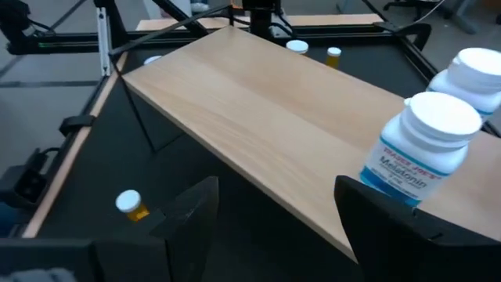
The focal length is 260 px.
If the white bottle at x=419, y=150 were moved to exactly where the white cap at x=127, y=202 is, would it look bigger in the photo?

No

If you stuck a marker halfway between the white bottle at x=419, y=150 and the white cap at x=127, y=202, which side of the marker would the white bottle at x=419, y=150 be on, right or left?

Right

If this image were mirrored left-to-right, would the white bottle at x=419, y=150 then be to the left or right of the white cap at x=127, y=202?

Left

